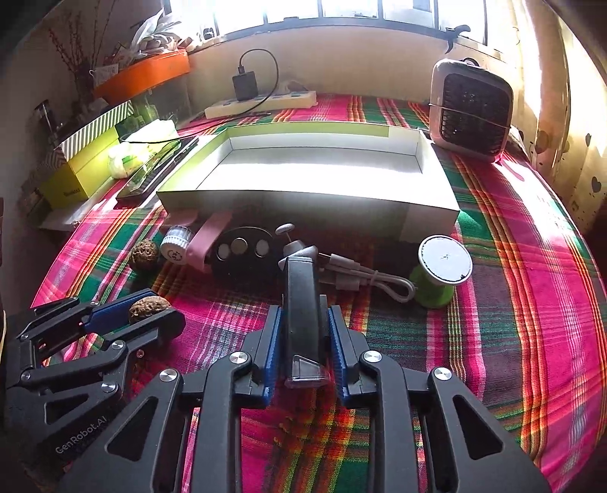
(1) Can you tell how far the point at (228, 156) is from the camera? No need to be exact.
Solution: About 274mm.
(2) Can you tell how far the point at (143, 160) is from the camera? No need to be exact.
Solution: About 309mm.
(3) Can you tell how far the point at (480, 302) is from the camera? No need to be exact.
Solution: About 120mm.
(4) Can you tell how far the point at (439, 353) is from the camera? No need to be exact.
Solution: About 106mm.
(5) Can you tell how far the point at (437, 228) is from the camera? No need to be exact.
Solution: About 138mm.
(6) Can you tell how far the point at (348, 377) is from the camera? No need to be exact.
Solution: About 70mm.
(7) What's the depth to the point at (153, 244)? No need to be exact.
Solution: It's about 163mm away.
